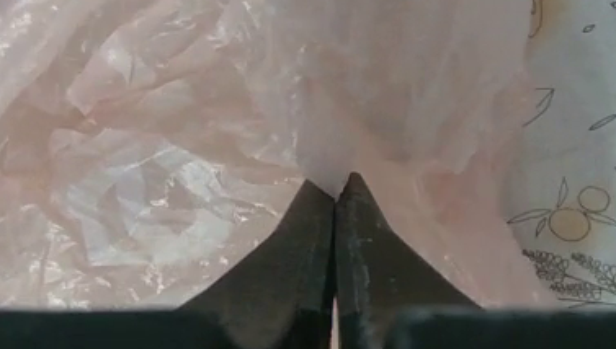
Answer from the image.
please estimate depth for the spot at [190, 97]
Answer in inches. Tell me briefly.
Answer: Looking through the camera, the spot at [190, 97] is about 7.2 in away.
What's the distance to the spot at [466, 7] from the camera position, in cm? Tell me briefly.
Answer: In this image, the depth of the spot at [466, 7] is roughly 17.1 cm.
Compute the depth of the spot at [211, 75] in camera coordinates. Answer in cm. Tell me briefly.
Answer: The spot at [211, 75] sits 18.0 cm from the camera.
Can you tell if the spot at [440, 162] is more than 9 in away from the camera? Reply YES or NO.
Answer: NO
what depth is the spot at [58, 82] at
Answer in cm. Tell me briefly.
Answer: The camera sees the spot at [58, 82] at a depth of 19.3 cm.
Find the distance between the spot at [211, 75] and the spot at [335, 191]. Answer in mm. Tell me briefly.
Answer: A string stretched from the spot at [211, 75] to the spot at [335, 191] would measure 63 mm.
